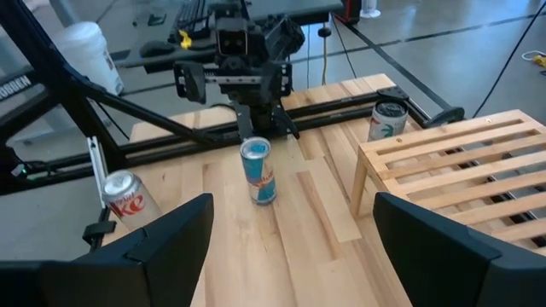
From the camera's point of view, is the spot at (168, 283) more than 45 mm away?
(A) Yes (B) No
A
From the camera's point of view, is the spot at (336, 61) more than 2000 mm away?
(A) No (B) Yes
B
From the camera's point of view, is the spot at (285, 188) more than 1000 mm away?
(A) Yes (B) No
B
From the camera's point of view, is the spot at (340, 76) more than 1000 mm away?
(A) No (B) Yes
B
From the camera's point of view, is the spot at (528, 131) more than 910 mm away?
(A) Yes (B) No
B
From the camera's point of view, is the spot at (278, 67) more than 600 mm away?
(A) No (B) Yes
A
